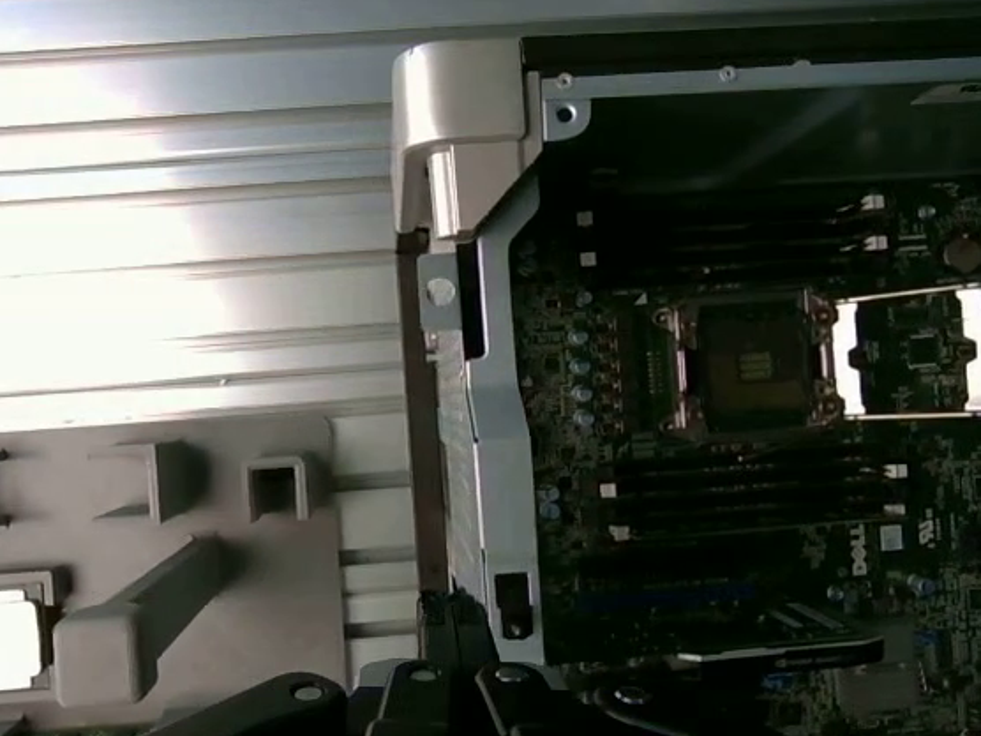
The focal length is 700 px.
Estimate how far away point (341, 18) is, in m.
0.372
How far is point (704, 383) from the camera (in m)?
0.357
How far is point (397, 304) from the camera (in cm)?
37.4
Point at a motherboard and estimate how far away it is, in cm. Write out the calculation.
Position in the image: (752, 369)
Edge pixels: (745, 193), (745, 671)
Apparent size = 671 − 193 = 478 px
Physical size ≈ 23.3 cm
Distance from the camera = focal length × physical size ÷ apparent size = 700 × 23.3 ÷ 478 = 34.1 cm
